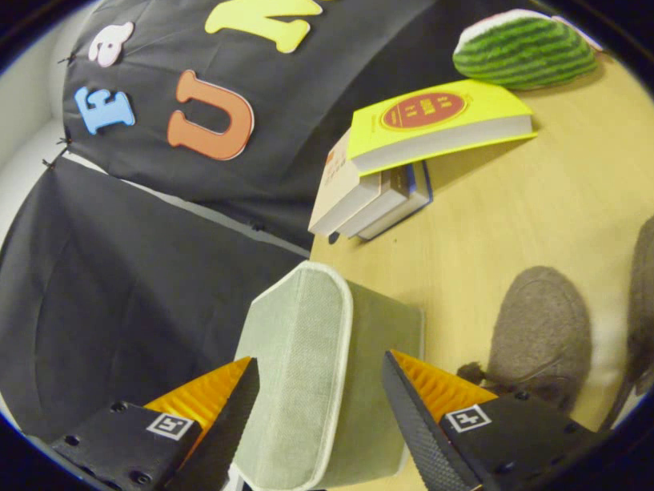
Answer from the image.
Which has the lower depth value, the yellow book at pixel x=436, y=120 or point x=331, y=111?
The yellow book at pixel x=436, y=120
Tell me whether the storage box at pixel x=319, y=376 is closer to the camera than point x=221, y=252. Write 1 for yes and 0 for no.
1
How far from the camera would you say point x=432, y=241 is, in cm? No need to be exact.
36 centimetres
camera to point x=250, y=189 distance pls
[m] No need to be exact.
0.90 metres
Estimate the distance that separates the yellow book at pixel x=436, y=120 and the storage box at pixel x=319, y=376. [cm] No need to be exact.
37 centimetres
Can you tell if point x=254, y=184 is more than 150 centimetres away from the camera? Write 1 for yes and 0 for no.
0
